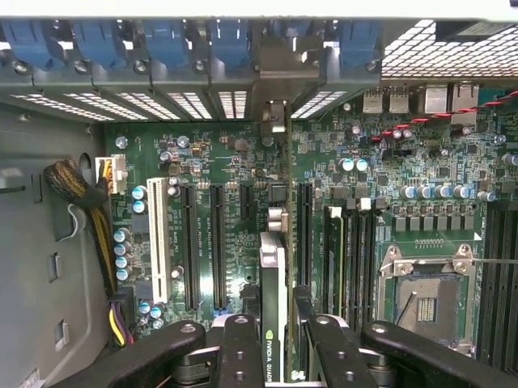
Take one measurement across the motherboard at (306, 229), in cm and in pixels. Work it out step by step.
Physical span ≈ 27.7 cm
Edge pixels: (113, 226), (485, 232)
Span in pixels = sqrt((485 - 113)^2 + (232 - 226)^2) = 372 px
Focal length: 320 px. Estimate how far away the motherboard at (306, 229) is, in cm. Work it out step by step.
Depth = focal length * physical span / span in pixels = 320 * 27.7 / 372 = 23.8 cm
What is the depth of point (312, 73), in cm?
11.5
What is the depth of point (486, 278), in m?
0.243
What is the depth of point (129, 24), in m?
0.101
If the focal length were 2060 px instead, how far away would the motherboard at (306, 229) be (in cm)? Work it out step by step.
Depth = focal length * physical span / span in pixels = 2060 * 27.7 / 372 = 153.4 cm
